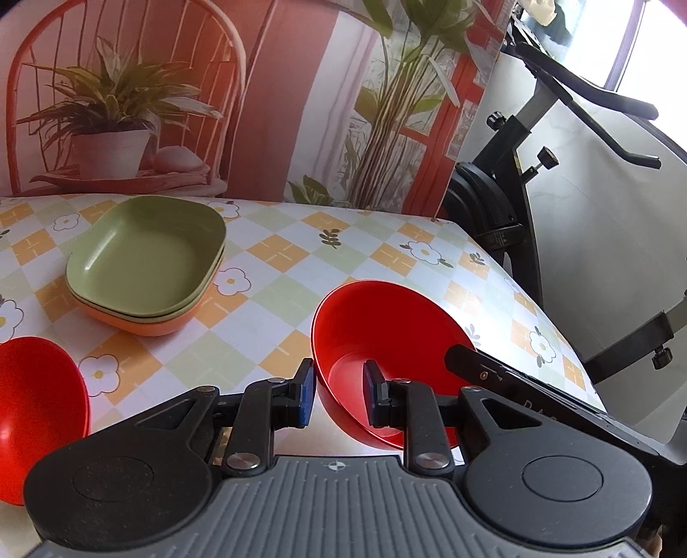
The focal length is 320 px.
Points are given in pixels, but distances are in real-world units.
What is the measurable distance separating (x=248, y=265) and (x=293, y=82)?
0.333 metres

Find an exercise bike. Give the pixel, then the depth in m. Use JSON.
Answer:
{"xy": [529, 174], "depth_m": 0.642}

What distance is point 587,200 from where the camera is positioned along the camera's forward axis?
724 mm

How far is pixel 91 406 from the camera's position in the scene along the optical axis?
18.0 cm

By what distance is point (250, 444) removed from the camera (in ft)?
0.214

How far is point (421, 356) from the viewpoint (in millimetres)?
211

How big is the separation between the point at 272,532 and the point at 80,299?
10.16 inches

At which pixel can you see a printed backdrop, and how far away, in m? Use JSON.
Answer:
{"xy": [301, 107], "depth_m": 0.491}

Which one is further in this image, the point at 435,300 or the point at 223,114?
the point at 223,114

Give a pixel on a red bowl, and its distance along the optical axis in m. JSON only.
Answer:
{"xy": [387, 326], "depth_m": 0.213}

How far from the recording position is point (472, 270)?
490 millimetres

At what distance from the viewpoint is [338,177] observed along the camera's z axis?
624 mm

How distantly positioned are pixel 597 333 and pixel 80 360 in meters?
1.166

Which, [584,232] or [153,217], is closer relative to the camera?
[153,217]

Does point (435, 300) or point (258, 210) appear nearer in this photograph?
point (435, 300)

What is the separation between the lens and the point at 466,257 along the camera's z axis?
0.516 m

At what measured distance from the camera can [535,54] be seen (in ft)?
1.227

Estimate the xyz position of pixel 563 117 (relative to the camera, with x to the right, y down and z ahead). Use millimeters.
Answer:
(715, -546, 712)

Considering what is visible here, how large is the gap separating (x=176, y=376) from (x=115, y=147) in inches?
16.36

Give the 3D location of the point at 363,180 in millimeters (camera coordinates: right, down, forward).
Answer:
(57, -232, 651)
